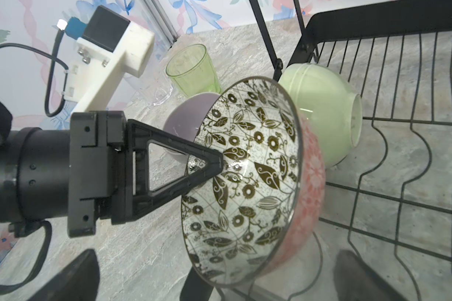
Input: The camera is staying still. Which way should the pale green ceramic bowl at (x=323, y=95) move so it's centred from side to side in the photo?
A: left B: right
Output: A
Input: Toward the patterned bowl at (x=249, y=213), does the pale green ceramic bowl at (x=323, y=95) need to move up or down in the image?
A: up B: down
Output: B
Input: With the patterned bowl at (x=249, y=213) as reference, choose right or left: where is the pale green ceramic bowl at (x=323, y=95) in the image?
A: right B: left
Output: A
